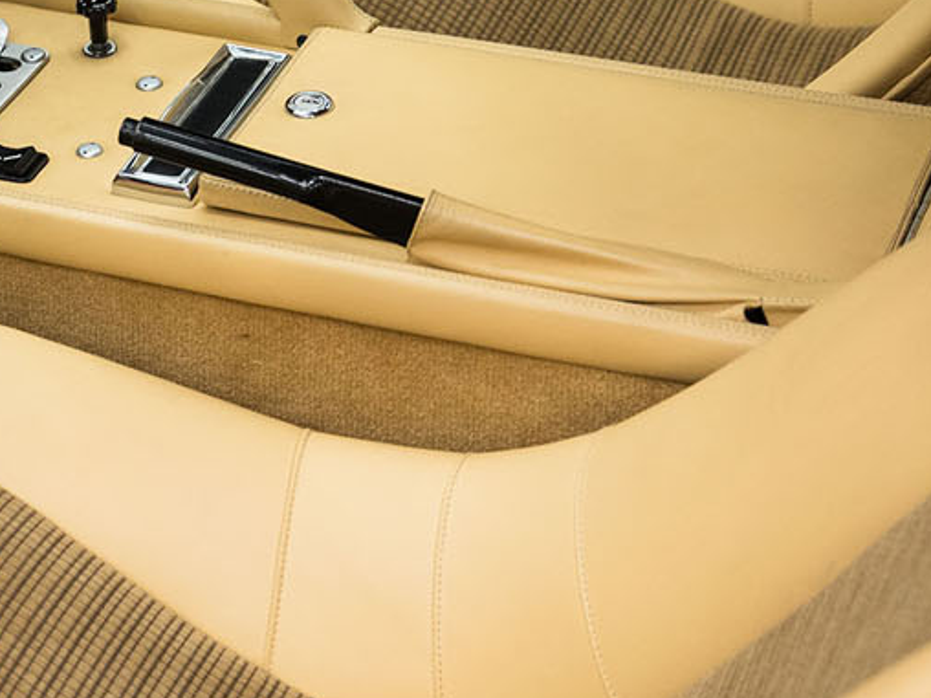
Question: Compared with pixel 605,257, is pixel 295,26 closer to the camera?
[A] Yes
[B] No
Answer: B

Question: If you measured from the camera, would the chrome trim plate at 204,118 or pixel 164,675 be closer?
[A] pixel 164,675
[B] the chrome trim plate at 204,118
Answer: A

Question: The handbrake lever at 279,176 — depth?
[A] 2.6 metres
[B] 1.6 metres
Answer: B

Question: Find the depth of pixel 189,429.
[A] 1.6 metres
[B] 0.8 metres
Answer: A

